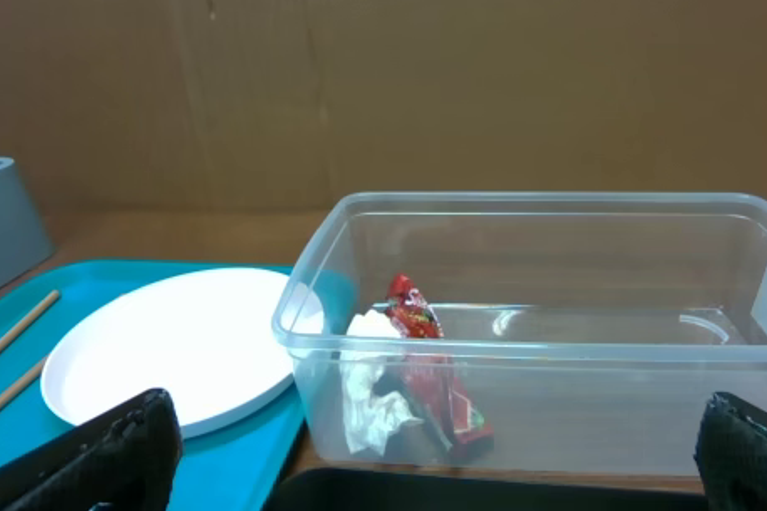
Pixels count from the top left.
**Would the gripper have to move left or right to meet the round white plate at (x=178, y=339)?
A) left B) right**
A

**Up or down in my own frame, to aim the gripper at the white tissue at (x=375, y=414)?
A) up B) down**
B

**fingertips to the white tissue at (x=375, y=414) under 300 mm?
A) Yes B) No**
A

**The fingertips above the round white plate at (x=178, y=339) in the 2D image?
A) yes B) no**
B

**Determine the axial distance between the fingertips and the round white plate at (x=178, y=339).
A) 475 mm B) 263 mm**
B

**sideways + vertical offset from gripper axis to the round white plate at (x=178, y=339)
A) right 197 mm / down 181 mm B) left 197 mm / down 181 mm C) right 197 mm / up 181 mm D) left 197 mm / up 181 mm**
B

